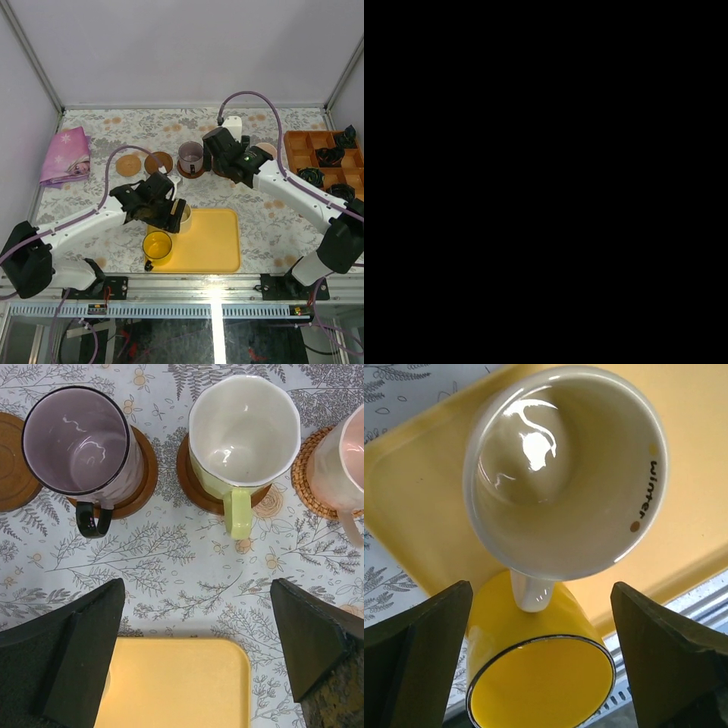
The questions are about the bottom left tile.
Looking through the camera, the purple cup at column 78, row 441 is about 0.306 m away.
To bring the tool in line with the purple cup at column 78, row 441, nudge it left.
